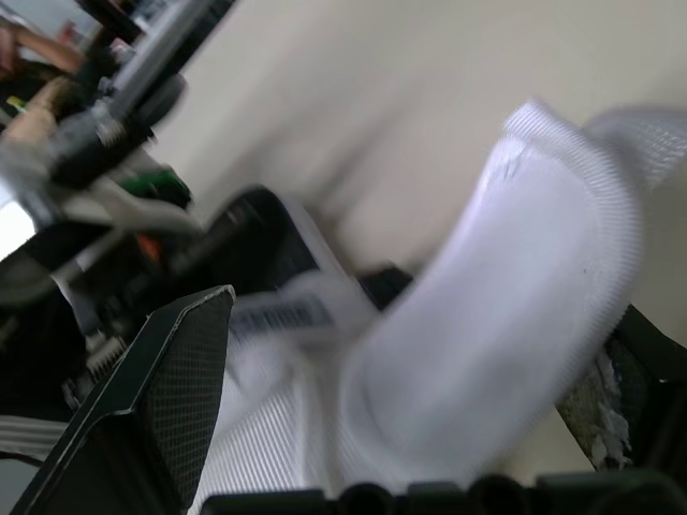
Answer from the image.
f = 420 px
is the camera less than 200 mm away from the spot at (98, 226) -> yep
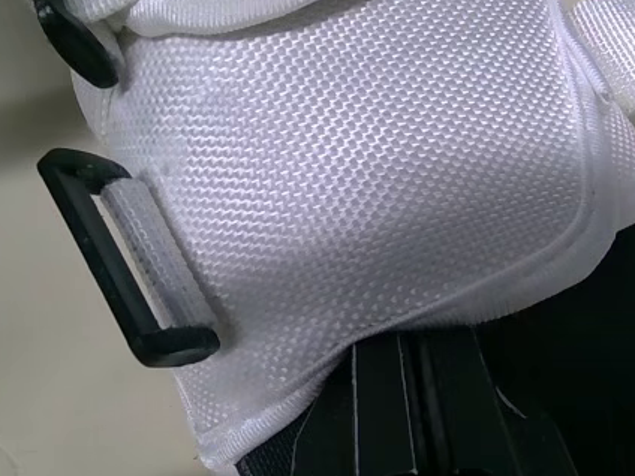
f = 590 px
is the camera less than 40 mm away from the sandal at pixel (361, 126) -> nope
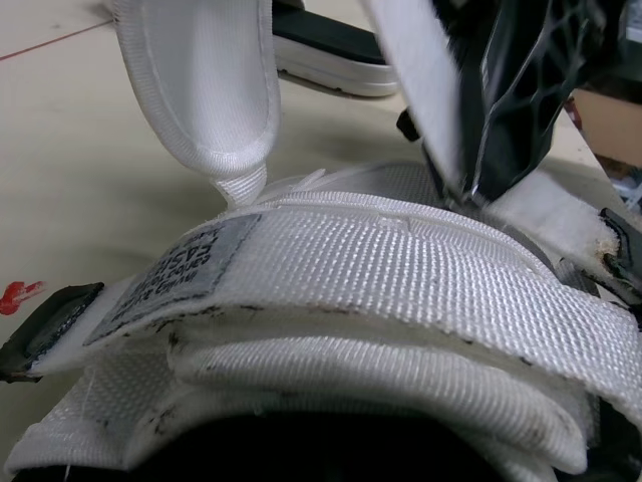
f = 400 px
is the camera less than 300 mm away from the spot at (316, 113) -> yep
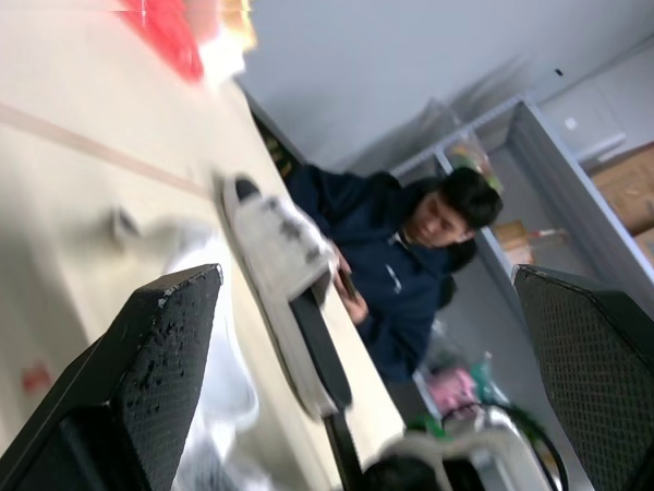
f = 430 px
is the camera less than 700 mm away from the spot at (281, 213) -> yep
